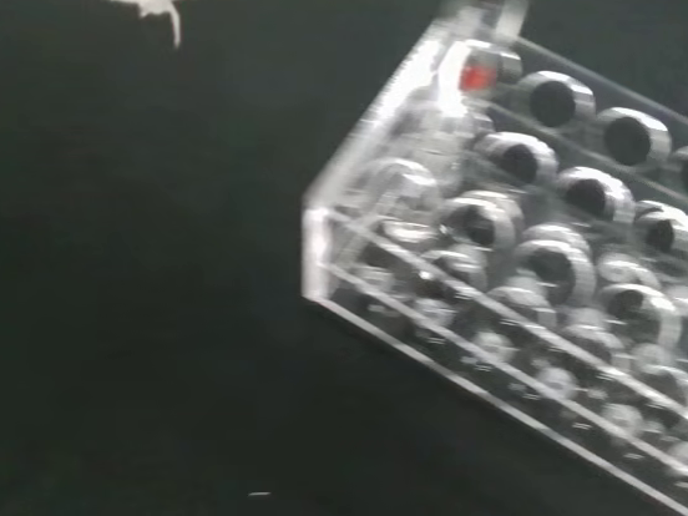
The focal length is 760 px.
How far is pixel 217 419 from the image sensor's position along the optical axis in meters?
0.263

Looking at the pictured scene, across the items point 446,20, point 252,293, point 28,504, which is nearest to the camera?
point 28,504

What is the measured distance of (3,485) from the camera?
0.823 feet

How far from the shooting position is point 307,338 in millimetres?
276

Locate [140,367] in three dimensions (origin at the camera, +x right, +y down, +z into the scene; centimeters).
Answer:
(-7.2, 3.9, 26.9)

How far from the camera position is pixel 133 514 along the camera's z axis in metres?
0.250

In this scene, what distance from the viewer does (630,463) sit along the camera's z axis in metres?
0.264

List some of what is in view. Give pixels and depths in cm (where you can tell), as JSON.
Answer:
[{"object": "rack", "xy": [535, 297], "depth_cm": 28.3}, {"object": "thin clear test tube", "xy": [485, 19]}]

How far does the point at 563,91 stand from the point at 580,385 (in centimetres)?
12.7

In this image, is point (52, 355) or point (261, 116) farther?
point (261, 116)

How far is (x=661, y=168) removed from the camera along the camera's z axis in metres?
0.309

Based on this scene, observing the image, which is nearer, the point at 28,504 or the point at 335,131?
the point at 28,504

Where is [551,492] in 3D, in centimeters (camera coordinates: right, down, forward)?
(7.0, 8.0, 26.0)

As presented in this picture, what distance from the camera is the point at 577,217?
0.298 m

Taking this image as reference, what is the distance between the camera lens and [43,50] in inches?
12.59

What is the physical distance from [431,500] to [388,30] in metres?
0.197

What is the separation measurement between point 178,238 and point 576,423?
0.159 meters

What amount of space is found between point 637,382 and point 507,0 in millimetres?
177
